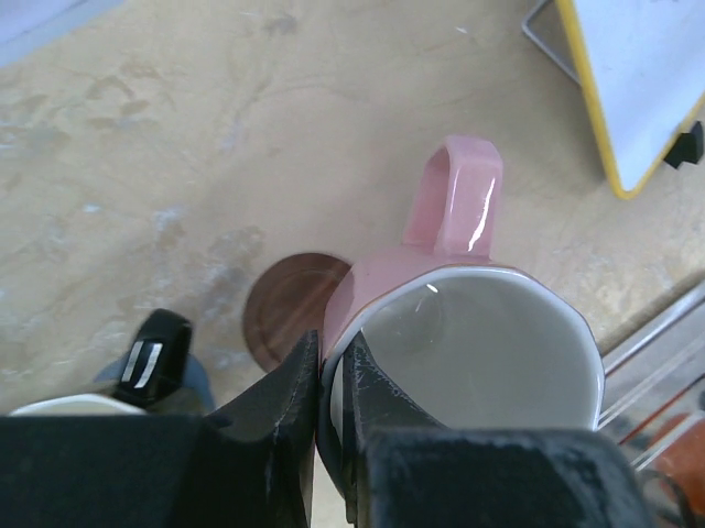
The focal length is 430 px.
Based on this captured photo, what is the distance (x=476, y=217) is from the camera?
0.128m

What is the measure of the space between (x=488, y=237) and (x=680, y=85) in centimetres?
28.1

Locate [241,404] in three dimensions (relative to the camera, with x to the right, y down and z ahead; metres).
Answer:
(-0.023, 0.027, 0.083)

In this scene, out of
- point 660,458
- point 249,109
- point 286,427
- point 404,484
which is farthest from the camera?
point 660,458

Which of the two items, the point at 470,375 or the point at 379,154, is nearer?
the point at 470,375

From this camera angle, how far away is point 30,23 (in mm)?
282

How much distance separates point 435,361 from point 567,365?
2.74 inches

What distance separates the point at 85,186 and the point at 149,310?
0.303 feet

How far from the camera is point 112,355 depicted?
0.273m

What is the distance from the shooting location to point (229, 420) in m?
0.073

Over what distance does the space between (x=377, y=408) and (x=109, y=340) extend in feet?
0.835

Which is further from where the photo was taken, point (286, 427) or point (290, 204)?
point (290, 204)

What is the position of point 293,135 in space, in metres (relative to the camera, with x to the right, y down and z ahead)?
(-0.045, -0.093, 0.302)

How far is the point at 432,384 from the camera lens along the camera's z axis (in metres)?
0.180

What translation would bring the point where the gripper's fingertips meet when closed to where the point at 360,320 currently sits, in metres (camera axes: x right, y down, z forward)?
(0.009, -0.010, -0.032)

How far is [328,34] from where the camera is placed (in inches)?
12.27

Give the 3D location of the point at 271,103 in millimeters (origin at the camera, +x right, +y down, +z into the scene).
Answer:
(-61, -116, 301)

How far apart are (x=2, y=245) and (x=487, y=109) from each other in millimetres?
346

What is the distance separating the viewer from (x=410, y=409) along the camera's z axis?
0.080 m

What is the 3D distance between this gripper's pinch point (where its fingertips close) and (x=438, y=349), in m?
0.066

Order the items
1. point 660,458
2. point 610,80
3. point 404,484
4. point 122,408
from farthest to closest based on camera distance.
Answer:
point 660,458 > point 610,80 > point 122,408 > point 404,484

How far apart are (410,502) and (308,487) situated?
0.212 ft

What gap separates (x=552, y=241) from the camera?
1.066ft

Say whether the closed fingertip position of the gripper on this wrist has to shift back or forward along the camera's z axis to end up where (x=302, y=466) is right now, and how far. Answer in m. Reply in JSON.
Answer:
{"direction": "back", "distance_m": 0.074}

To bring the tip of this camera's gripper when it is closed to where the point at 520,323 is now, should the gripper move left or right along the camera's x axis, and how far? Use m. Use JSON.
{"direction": "right", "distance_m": 0.063}

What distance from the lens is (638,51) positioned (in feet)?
0.850
